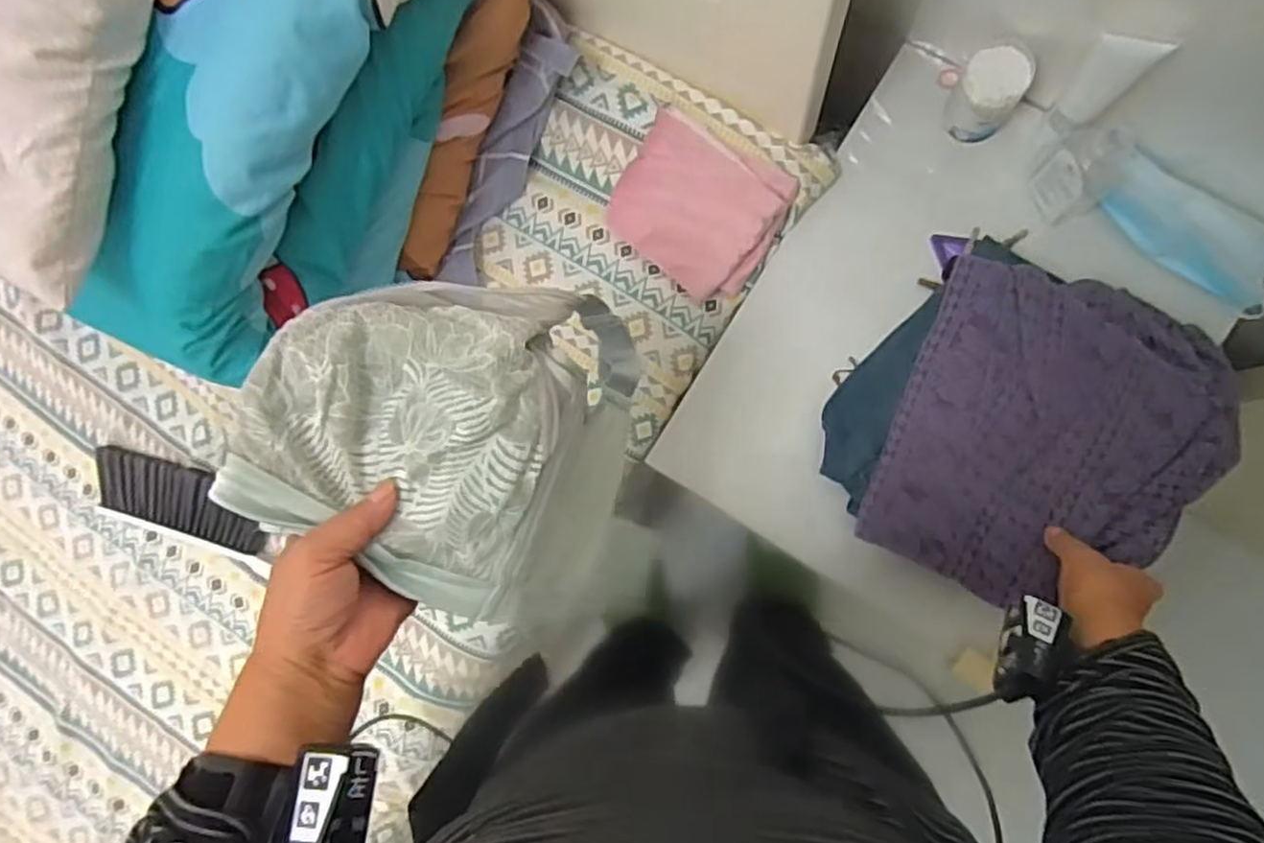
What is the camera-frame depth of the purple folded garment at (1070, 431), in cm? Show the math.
Edges: (1121, 291), (1000, 609)
True size across the line of sight ≈ 28.2 cm
Size in the image = sqrt((1121 - 1000)^2 + (609 - 291)^2) = 340 px
Focal length ≈ 720 px
Distance = focal length * true size / size in the image = 720 * 28.2 / 340 = 59.7 cm
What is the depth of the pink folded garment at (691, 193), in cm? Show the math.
Edges: (623, 170), (765, 255)
True size across the line of sight ≈ 15.7 cm
Size in the image = sqrt((765 - 623)^2 + (255 - 170)^2) = 165 px
Distance = focal length * true size / size in the image = 720 * 15.7 / 165 = 68.5 cm
